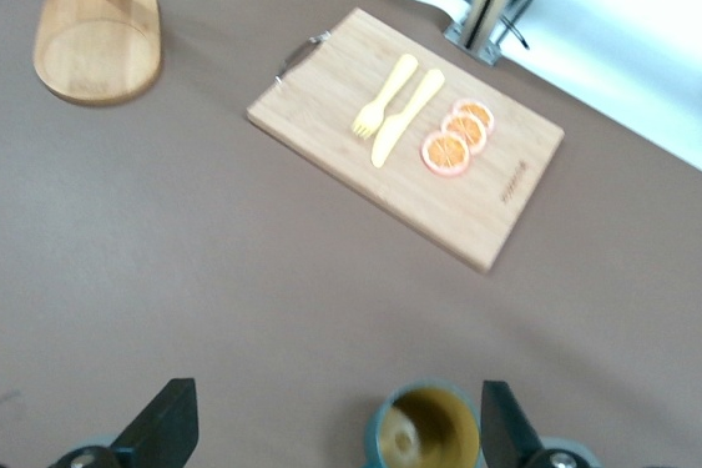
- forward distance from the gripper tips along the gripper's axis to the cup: 26.6 cm
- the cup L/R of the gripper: Right
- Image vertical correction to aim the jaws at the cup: Down
